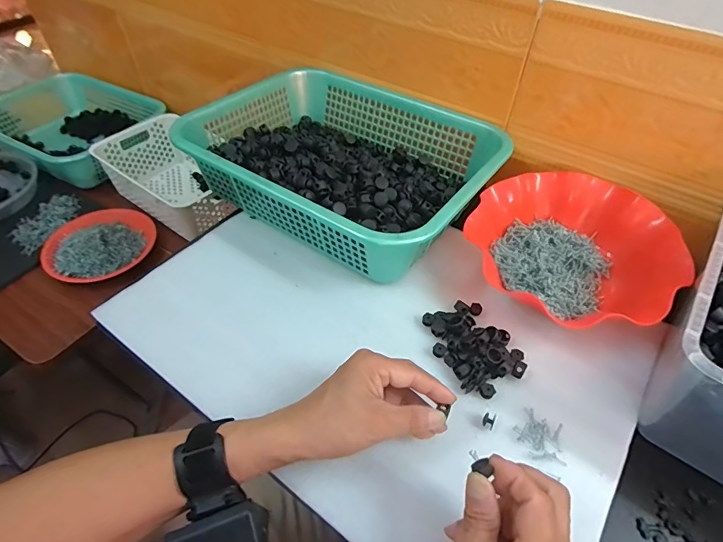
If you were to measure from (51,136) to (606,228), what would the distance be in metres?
1.32

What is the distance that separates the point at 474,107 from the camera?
23.99 inches

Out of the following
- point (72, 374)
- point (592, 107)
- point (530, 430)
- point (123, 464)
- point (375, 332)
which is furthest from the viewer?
point (72, 374)

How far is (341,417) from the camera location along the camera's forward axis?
1.096ft

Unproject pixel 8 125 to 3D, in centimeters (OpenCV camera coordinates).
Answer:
(-89.8, -37.0, 110.1)

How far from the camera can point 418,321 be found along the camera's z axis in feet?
1.58

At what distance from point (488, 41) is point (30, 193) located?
0.97 metres

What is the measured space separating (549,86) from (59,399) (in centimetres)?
153.6

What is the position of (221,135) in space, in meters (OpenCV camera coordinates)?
(-0.207, -0.200, 0.639)

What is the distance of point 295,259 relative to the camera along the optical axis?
0.55 meters

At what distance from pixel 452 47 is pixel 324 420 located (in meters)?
0.50

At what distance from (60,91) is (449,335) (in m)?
1.22

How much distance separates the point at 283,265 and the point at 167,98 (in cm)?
111.8

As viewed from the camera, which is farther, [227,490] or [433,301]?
[433,301]

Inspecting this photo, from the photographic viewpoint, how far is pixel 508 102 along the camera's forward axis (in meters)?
0.57

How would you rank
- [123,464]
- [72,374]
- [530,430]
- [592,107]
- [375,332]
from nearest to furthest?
1. [123,464]
2. [530,430]
3. [375,332]
4. [592,107]
5. [72,374]

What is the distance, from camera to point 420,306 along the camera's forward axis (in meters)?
0.50

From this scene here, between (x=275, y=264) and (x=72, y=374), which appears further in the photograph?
(x=72, y=374)

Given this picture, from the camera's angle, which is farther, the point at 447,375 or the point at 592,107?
the point at 592,107

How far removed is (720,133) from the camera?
1.523ft

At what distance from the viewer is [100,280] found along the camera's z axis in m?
0.80

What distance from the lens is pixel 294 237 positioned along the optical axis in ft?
1.87

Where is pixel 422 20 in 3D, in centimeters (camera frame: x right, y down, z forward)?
(8.2, -33.8, 58.4)
